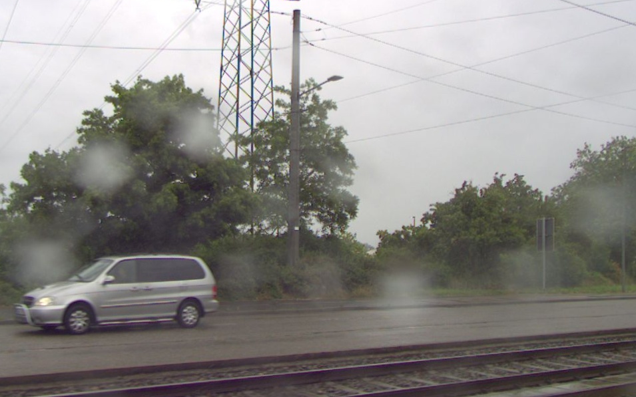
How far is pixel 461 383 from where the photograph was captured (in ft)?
27.9

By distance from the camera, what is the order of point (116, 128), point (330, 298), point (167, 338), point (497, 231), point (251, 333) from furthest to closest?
point (497, 231) → point (330, 298) → point (116, 128) → point (251, 333) → point (167, 338)

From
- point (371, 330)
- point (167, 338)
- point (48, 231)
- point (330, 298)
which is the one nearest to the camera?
point (167, 338)

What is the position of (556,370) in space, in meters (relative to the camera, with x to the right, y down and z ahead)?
(3.25, 2.33, 9.74)

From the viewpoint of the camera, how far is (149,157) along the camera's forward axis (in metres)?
24.0

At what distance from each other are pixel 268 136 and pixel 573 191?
196 feet

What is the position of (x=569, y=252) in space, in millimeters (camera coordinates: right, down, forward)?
(15791, 3458, 45695)

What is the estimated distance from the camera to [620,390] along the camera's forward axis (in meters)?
8.79

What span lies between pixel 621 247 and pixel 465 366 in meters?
55.6

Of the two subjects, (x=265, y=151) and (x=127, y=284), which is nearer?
(x=127, y=284)

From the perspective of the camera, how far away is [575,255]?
4756 cm

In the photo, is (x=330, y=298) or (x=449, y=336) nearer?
(x=449, y=336)

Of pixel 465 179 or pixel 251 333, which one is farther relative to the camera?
pixel 465 179

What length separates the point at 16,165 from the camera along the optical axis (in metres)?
21.9

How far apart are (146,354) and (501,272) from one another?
101ft

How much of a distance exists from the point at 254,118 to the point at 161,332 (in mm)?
18784

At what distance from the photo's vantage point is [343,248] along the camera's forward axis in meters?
30.8

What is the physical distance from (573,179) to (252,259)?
63716 mm

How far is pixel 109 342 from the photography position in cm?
1096

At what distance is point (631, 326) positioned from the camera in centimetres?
1596

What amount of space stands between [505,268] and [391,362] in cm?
2932

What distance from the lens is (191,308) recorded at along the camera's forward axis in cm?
1549

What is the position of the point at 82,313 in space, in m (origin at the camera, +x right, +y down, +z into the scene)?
(-5.12, 2.40, 13.58)
